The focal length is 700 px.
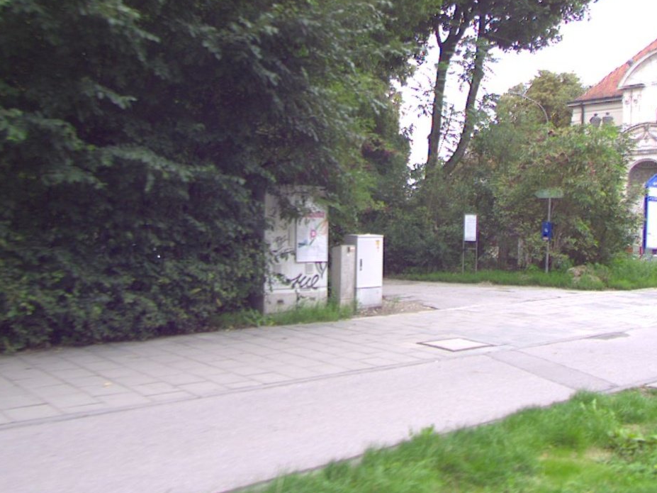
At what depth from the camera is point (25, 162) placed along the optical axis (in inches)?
282

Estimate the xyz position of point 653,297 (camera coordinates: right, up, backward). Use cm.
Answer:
(646, -98, -1429)

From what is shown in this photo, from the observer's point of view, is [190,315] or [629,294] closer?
[190,315]

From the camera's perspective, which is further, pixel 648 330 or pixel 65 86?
pixel 648 330

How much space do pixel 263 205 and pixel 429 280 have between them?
10.9 metres

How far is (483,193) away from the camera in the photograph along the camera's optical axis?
21.6 meters

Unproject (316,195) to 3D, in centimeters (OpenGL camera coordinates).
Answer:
(-18, 71, -1016)

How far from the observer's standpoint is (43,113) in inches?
292

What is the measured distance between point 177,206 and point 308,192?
7.14 ft

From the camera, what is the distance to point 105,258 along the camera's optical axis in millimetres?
7720

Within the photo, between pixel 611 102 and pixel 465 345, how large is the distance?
55.5m

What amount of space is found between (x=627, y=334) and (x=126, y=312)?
667 centimetres

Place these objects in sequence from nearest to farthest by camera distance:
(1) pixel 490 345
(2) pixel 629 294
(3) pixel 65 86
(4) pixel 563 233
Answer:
(3) pixel 65 86 < (1) pixel 490 345 < (2) pixel 629 294 < (4) pixel 563 233

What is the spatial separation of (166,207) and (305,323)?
2.54 metres

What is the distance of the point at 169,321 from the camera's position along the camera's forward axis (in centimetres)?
840

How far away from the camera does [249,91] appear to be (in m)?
9.18

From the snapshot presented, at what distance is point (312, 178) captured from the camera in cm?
1021

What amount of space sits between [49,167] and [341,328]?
424cm

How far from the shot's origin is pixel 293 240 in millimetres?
10387

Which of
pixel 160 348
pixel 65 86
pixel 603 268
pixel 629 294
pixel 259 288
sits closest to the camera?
pixel 65 86

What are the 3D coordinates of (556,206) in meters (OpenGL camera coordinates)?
(5.75, 0.99, -18.03)

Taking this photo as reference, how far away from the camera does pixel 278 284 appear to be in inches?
403

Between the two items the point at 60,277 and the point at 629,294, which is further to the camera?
the point at 629,294
